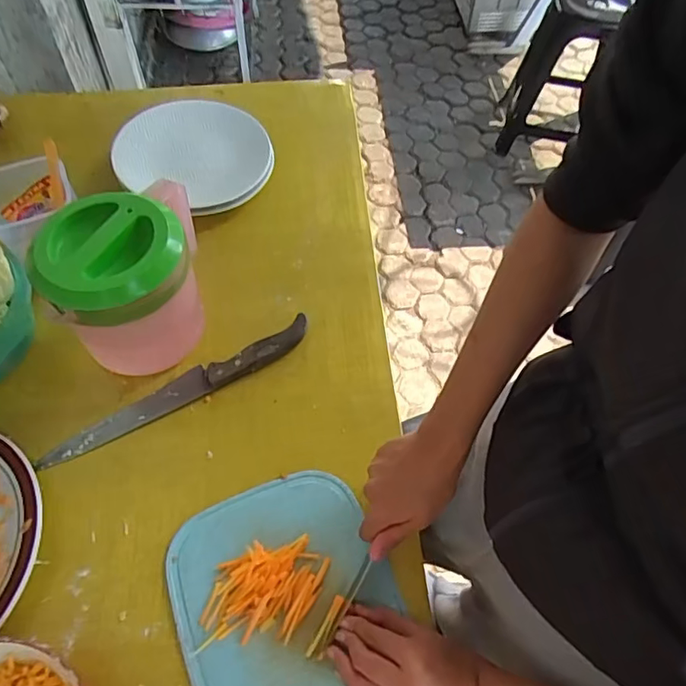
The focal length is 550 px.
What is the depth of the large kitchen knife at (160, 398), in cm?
58.0
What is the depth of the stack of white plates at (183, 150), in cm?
76.0
